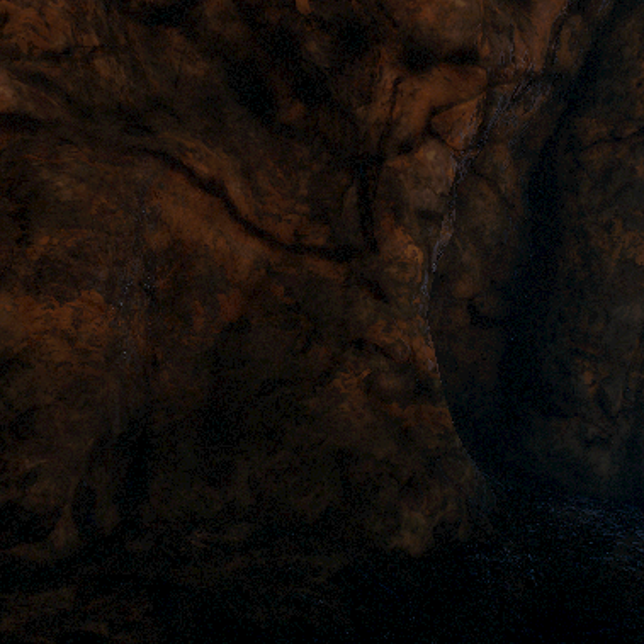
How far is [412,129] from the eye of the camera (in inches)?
121

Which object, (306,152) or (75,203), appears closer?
(75,203)

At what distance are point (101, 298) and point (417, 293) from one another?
1713 millimetres

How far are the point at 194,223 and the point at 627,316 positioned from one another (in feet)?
11.4

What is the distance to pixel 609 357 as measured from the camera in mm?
4290

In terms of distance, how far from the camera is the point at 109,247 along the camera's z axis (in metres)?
2.27

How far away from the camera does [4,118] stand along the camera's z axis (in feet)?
7.42

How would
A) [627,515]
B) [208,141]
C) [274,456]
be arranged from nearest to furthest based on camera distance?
[274,456], [208,141], [627,515]

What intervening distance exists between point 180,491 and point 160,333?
2.42 ft

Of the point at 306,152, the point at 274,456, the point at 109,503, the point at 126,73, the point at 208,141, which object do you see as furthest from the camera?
the point at 306,152

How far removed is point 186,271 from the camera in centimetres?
285

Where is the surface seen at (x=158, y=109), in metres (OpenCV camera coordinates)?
(-0.88, -1.17, 3.03)

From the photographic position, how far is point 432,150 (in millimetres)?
3039

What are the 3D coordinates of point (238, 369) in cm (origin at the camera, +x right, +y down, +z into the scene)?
(-42, 24, 288)

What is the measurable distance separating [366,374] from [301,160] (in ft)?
4.67

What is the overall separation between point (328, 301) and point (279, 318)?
0.29m

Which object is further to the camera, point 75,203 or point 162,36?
point 162,36

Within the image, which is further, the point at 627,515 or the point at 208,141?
the point at 627,515

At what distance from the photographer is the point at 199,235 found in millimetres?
2909

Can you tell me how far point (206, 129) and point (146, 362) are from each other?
4.72ft

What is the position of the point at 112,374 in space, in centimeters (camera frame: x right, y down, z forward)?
(-81, 20, 222)

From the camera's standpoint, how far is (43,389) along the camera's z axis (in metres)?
1.92

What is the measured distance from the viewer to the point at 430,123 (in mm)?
3049
